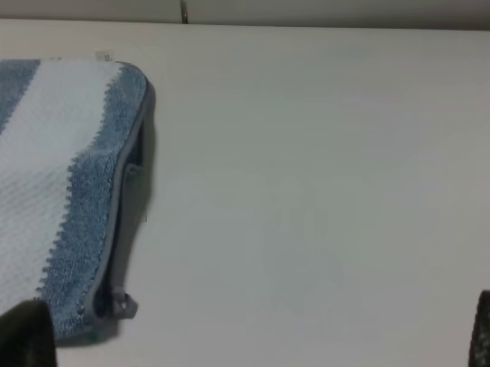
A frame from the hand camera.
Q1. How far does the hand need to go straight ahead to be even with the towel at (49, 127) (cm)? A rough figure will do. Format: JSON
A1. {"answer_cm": 41}

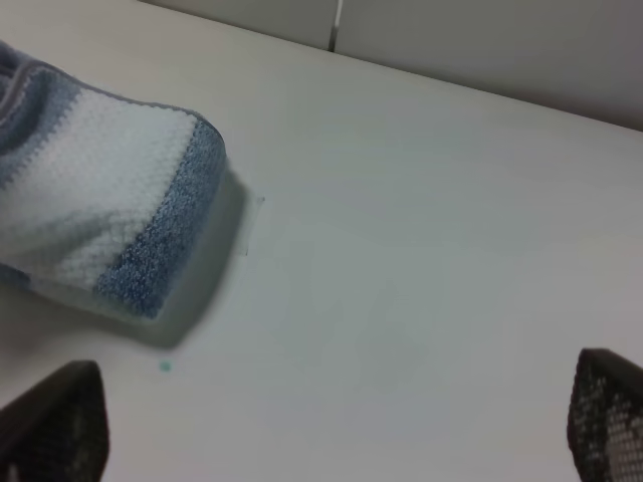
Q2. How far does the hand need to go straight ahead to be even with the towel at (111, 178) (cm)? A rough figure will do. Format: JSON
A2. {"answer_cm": 30}

